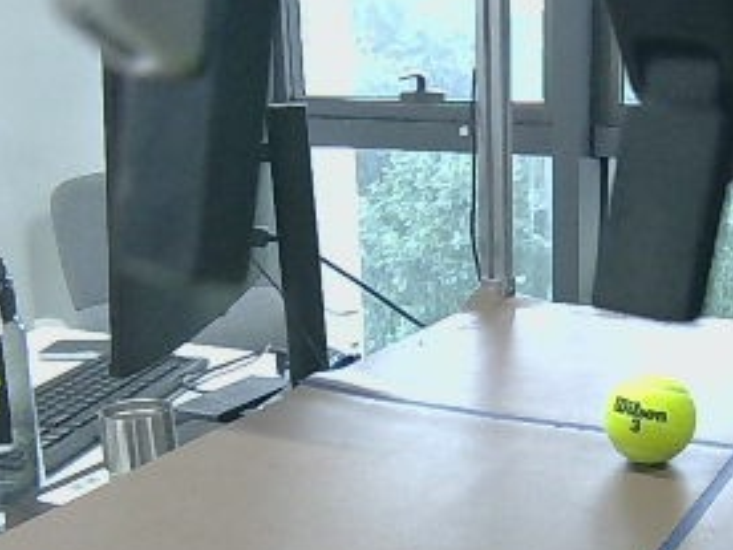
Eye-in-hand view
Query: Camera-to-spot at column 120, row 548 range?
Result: 31.1 inches.
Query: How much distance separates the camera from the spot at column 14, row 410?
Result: 40.5 inches.
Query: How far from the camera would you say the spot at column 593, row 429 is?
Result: 38.6 inches.
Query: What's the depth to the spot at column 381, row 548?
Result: 30.3 inches.
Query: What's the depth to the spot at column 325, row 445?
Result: 38.2 inches.
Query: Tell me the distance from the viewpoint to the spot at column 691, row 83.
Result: 8.7 inches.
